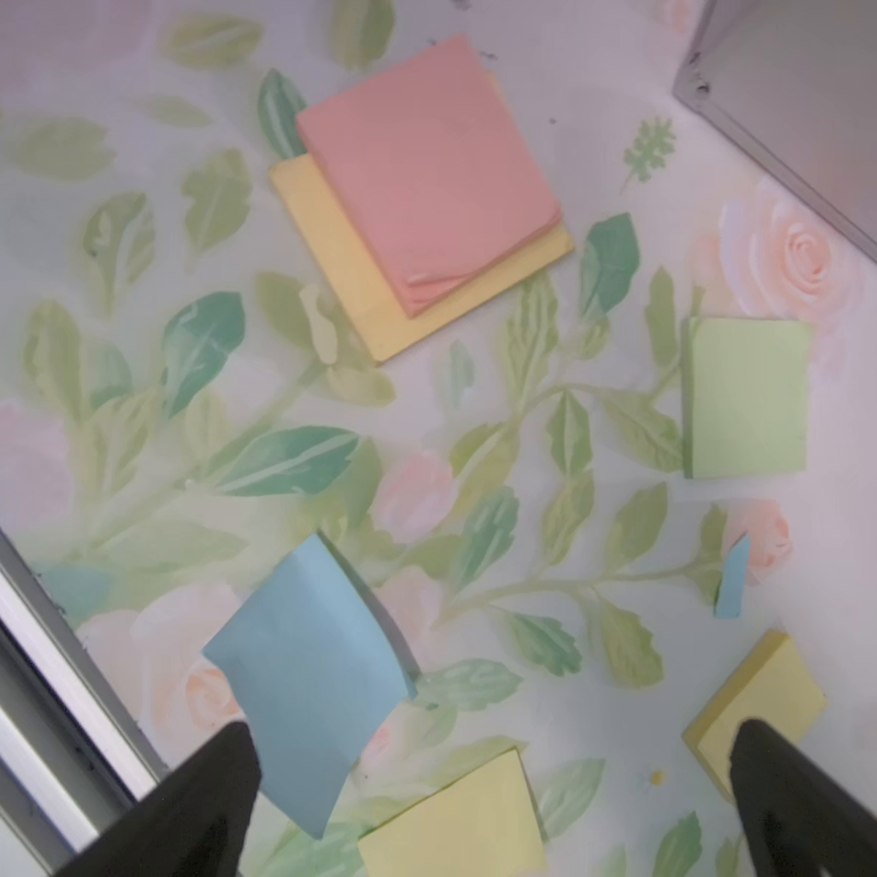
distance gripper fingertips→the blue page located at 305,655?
Around 13.6 cm, I'd say.
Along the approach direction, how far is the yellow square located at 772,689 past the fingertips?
The yellow square located at 772,689 is 12.8 cm ahead.
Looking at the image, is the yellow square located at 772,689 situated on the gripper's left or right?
The answer is right.
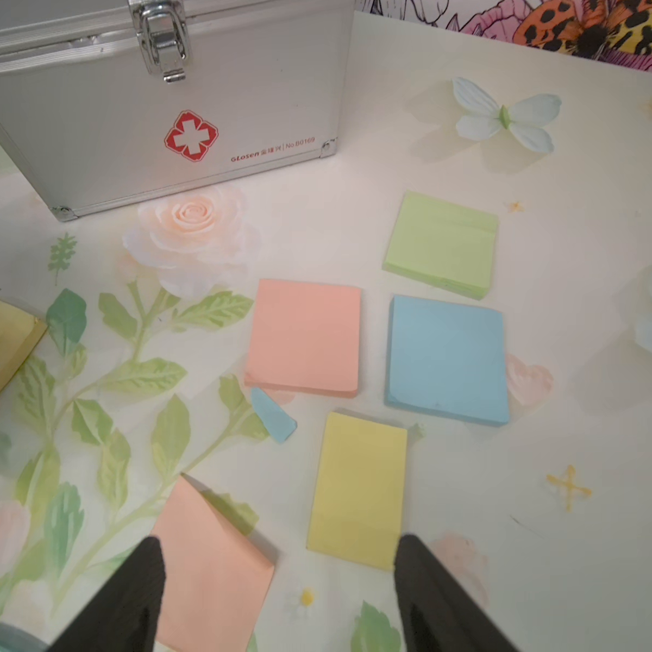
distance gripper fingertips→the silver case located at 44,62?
Around 28.0 cm, I'd say.
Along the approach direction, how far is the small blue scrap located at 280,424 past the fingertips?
The small blue scrap located at 280,424 is 13.4 cm ahead.
